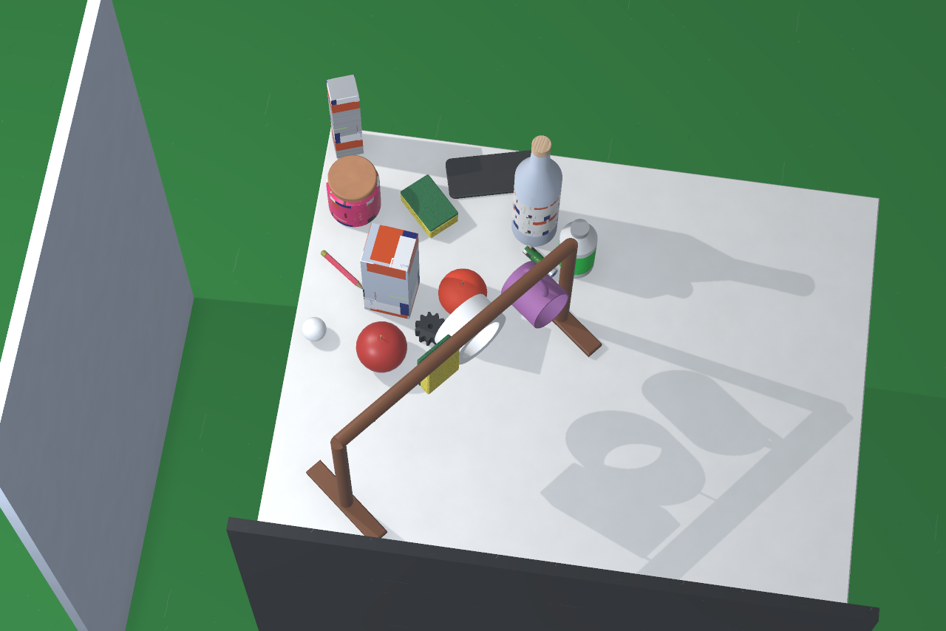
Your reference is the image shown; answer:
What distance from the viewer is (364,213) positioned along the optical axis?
3.597 meters

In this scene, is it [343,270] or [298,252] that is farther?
[298,252]

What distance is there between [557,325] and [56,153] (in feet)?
2.818

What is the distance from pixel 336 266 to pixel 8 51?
1.496 meters

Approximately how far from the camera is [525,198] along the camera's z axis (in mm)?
3475

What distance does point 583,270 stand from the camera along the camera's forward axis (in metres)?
3.583

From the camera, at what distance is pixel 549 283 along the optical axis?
10.969ft

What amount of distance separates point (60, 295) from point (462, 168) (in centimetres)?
72.3

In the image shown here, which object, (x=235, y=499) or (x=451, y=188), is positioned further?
(x=235, y=499)

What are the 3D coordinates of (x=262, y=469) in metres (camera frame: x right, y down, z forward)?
(-0.425, 0.311, 4.417)

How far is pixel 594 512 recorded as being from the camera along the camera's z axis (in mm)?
3458

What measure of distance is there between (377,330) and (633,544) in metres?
0.530

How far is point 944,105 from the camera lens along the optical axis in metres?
4.750

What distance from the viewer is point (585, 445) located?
3.500 metres

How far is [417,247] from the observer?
135.90 inches

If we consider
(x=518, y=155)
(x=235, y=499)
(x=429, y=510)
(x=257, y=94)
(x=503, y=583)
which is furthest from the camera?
(x=257, y=94)

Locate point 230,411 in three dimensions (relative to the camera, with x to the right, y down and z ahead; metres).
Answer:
(-0.494, 0.197, 4.463)
